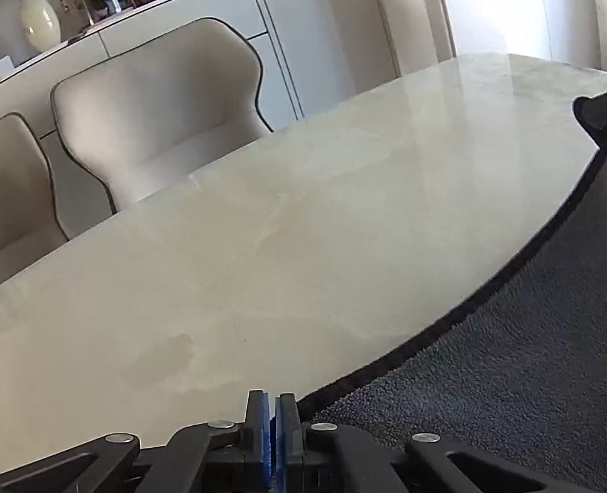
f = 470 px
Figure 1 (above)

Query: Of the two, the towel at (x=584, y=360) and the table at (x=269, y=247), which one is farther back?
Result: the table
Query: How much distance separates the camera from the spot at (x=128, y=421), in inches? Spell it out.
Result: nine inches
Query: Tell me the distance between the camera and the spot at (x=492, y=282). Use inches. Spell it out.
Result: nine inches
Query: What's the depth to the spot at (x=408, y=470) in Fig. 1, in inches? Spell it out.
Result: three inches
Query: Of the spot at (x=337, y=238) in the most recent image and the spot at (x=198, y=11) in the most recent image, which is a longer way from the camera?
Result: the spot at (x=198, y=11) in the most recent image
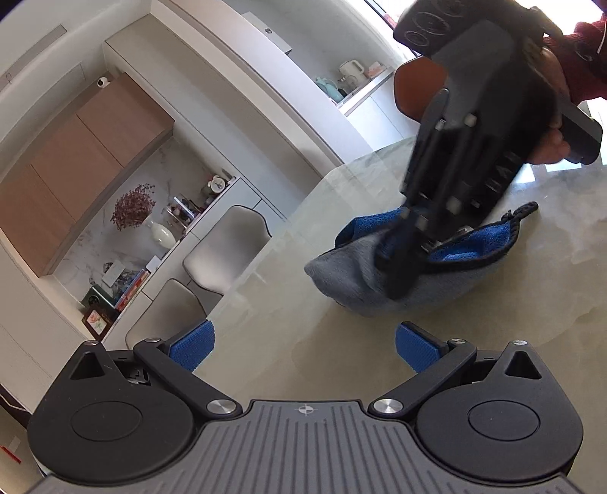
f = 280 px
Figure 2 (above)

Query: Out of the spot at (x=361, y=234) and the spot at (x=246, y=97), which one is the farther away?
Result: the spot at (x=246, y=97)
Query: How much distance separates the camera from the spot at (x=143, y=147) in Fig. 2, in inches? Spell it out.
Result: fifty-five inches
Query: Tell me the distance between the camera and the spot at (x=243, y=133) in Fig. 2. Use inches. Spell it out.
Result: sixty-two inches
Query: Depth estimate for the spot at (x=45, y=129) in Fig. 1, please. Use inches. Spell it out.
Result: thirty-nine inches
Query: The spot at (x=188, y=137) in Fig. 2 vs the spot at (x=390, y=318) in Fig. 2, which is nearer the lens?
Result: the spot at (x=390, y=318) in Fig. 2
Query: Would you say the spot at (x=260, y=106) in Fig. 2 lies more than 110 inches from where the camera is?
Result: no
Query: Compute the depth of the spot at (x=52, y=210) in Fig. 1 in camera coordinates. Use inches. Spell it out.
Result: thirty-four inches
